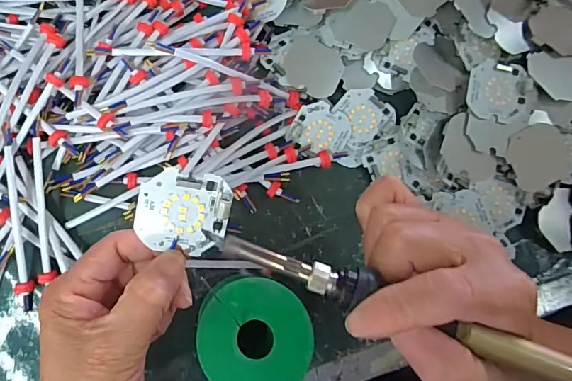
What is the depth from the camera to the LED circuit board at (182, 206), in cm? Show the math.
Opposite edges: (135, 212), (230, 212)
Real span across the line of sight ≈ 4.9 cm
Span in the image = 230 - 135 = 95 px
Focal length ≈ 440 px
Distance = focal length × real span / span in the image = 440 × 4.9 / 95 = 22.7 cm
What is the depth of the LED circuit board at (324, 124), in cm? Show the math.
Opposite edges: (289, 133), (351, 133)
Real span across the line of sight ≈ 4.9 cm
Span in the image = 351 - 289 = 62 px
Distance = focal length × real span / span in the image = 440 × 4.9 / 62 = 34.8 cm
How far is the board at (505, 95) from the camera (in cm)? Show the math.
Opposite edges: (466, 93), (537, 93)
Real span across the line of sight ≈ 5.5 cm
Span in the image = 537 - 466 = 71 px
Distance = focal length × real span / span in the image = 440 × 5.5 / 71 = 34.1 cm
